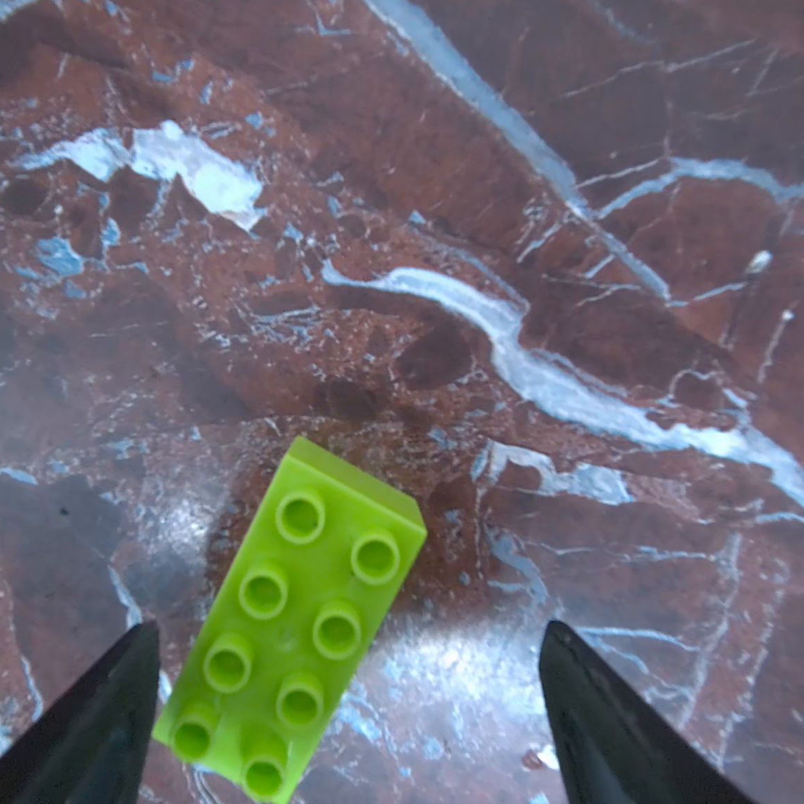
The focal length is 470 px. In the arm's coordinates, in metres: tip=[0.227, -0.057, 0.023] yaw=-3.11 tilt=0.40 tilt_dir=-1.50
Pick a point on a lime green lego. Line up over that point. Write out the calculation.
Lime green lego: pixel (338, 534)
Spot straight below the gripper: (343, 656)
Gap right in the picture ≈ -0.001 m
Gap up in the picture ≈ 0.025 m
Picture right, in the arm's axes = (cos(yaw), sin(yaw)) = (cos(-3.11), sin(-3.11)) = (-1.000, -0.032)
Picture up, in the arm's axes = (-sin(yaw), cos(yaw)) = (0.032, -1.000)
Move = gap right · picture right + gap up · picture up = -0.001 · (-1.000, -0.032) + 0.025 · (0.032, -1.000) = (0.002, -0.025) m
Goal = tip + move = (0.227, -0.057) + (0.002, -0.025) = (0.229, -0.082) m
Length of the move = √(0.002² + (-0.025)²) = 0.025 m
Lined up already (within 0.02 m)? 0.025 ≥ 0.02, so no
